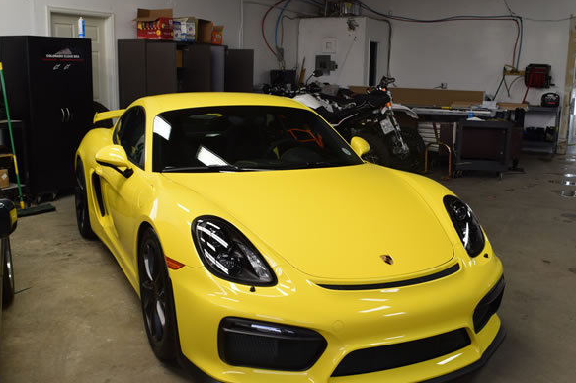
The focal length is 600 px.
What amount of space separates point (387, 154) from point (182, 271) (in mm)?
5344

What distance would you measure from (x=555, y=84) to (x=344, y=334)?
389 inches

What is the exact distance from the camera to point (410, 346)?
6.80ft

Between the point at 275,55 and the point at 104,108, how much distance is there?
15.6 ft

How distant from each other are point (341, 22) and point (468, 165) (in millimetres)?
4441

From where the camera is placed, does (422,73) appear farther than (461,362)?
Yes

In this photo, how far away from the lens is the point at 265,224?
89.9 inches

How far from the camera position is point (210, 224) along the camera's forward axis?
225 centimetres

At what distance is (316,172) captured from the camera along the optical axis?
290cm

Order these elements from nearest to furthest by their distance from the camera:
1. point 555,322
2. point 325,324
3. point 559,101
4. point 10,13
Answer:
point 325,324
point 555,322
point 10,13
point 559,101

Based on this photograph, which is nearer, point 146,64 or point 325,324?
point 325,324

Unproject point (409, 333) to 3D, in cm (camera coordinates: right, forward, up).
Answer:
(42, 203, -49)

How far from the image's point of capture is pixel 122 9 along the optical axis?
7456 millimetres

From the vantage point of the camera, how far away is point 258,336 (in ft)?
6.51

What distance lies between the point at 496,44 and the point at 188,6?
18.3ft

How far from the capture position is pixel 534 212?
5674mm

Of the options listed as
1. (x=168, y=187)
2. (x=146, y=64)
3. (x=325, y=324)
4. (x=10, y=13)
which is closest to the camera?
(x=325, y=324)

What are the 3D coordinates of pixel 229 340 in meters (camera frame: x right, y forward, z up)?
(-0.20, 2.02, -0.51)

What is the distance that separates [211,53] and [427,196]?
5873 millimetres

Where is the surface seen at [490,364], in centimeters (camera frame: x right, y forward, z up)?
(90, 262, -77)

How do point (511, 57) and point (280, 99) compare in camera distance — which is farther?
point (511, 57)

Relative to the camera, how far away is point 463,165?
7678 millimetres

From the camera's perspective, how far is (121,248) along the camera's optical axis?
3142 mm
